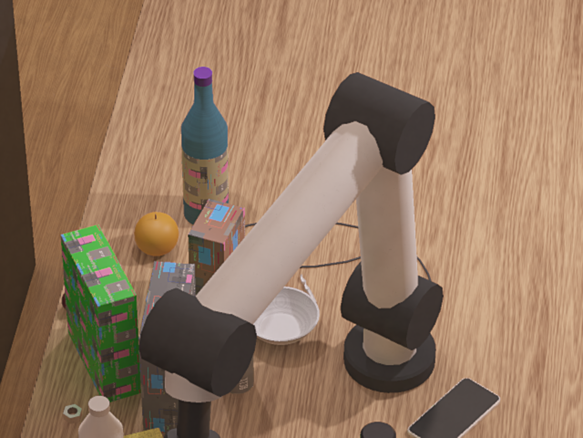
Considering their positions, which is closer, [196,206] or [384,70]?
[196,206]

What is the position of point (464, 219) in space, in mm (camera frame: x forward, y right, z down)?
(4265, 288, 1)

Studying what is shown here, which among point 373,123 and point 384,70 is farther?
point 384,70

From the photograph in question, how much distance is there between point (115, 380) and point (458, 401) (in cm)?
53.0

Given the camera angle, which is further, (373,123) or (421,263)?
(421,263)

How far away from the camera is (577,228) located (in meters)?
4.250

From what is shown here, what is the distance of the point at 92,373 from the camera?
156.39 inches

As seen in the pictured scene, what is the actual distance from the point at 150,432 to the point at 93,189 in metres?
0.600

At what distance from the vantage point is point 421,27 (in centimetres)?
463.9

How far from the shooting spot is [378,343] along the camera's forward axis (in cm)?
394.4

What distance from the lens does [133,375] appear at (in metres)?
3.937

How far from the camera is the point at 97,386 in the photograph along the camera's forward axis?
3959mm

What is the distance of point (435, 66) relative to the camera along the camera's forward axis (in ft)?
14.958

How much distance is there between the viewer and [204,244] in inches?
157.12

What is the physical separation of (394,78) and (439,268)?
0.487 meters

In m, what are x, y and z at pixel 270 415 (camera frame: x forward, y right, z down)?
(3.938, -0.033, 0.302)

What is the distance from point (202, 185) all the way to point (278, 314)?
0.257 meters
